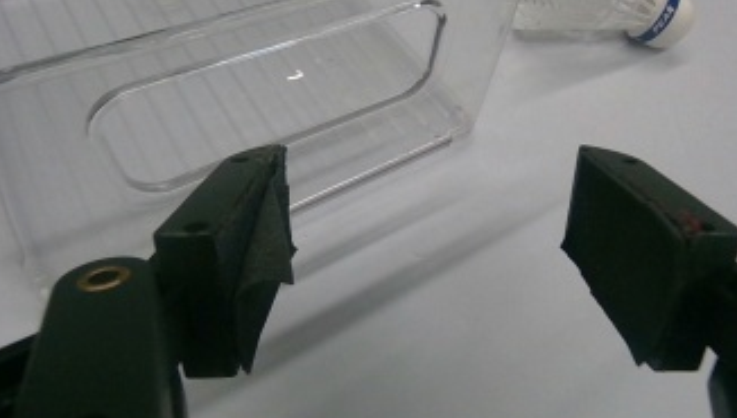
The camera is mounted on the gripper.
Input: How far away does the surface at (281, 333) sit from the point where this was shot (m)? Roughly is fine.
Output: 0.15 m
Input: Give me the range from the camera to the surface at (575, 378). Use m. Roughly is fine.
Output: 0.14 m
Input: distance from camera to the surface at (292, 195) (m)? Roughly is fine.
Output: 0.17 m
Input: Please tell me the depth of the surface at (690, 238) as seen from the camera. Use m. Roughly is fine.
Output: 0.07 m
